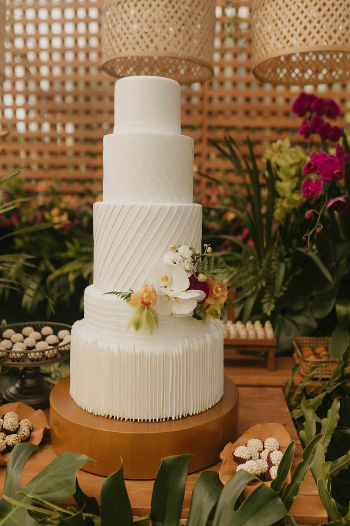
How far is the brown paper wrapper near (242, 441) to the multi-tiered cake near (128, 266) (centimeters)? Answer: 38.5 centimeters
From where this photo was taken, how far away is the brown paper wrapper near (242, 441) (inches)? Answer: 45.8 inches
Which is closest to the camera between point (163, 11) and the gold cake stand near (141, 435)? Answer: the gold cake stand near (141, 435)
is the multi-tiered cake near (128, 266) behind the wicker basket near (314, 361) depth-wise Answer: no
